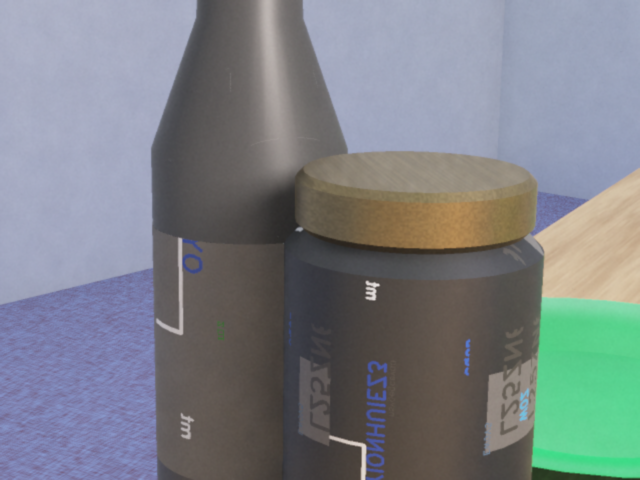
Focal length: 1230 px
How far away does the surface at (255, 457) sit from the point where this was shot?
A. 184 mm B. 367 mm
B
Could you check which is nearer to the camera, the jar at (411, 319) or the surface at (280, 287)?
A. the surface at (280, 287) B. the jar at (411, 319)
B
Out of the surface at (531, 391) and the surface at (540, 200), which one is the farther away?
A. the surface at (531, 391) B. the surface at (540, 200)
B
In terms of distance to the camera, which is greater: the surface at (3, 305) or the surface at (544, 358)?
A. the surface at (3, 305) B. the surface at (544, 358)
A
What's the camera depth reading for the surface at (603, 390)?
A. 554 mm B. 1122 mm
A
